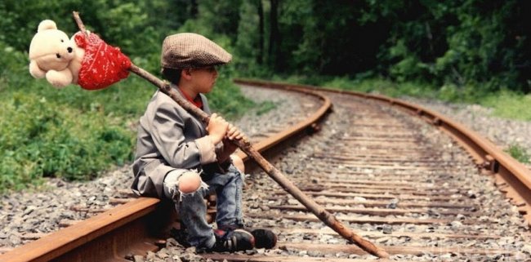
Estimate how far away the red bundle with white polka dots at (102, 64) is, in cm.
323.6
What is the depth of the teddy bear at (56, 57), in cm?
306.4
